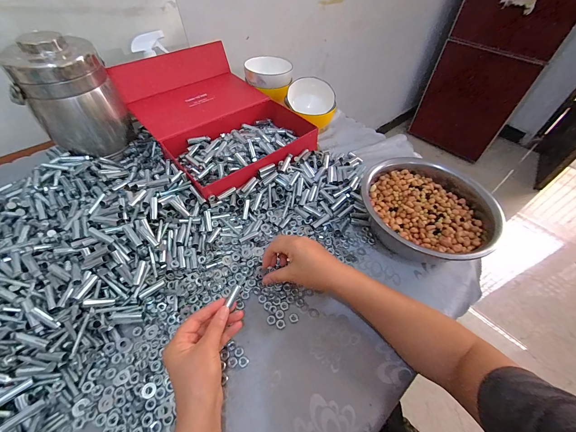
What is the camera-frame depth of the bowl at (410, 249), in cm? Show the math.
Edge pixels: (361, 190), (501, 236)
Actual span across the view ≈ 27.5 cm
Span in pixels = sqrt((501 - 361)^2 + (236 - 190)^2) = 147 px
Focal length ≈ 260 px
Depth = focal length * actual span / span in pixels = 260 * 27.5 / 147 = 48.6 cm
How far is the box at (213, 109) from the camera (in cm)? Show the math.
Edge pixels: (107, 69), (316, 147)
Actual span across the view ≈ 51.6 cm
Span in pixels = sqrt((316 - 107)^2 + (147 - 69)^2) = 223 px
Depth = focal length * actual span / span in pixels = 260 * 51.6 / 223 = 60.2 cm
